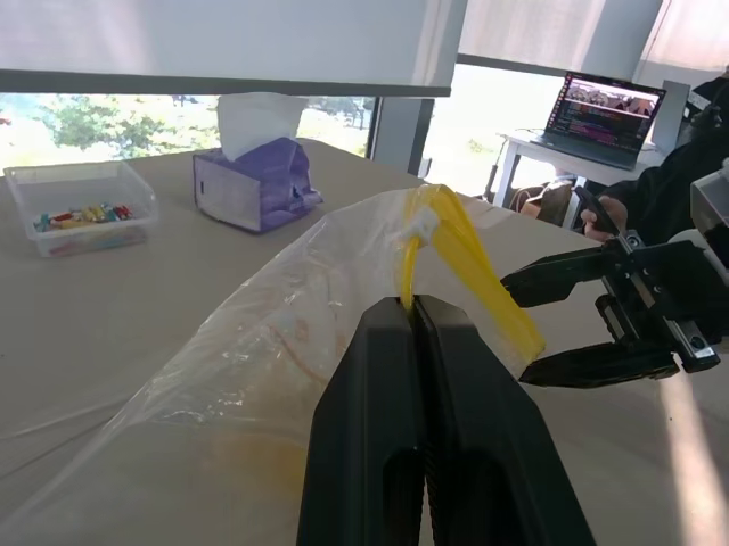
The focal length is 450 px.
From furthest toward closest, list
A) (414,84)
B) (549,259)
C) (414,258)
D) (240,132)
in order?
1. (414,84)
2. (240,132)
3. (549,259)
4. (414,258)

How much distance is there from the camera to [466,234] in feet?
0.40

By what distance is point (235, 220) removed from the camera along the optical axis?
0.46m

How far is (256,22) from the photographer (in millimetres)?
801

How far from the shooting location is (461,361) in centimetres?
7.0

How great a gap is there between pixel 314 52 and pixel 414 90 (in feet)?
1.15

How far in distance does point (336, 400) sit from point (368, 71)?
108.6cm

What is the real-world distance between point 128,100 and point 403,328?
86.5cm

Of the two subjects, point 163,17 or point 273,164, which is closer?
point 273,164

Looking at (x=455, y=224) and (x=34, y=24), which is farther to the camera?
(x=34, y=24)

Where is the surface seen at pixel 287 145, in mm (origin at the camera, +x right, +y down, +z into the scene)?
(-81, -142, 479)

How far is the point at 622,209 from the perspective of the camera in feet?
3.35

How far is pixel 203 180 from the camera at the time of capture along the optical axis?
1.498 feet

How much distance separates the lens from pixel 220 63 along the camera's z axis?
2.598ft

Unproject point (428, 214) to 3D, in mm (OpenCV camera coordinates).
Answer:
(16, -15, 110)

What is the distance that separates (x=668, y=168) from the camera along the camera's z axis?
39.64 inches

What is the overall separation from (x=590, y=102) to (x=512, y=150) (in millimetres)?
299

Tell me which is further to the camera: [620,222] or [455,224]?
[620,222]

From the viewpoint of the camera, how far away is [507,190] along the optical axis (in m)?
1.50

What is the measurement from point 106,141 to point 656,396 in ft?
2.85

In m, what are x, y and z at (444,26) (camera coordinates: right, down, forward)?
(0.210, -0.651, 1.151)

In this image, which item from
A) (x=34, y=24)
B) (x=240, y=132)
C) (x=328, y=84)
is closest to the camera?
(x=240, y=132)

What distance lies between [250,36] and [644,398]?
0.82 meters
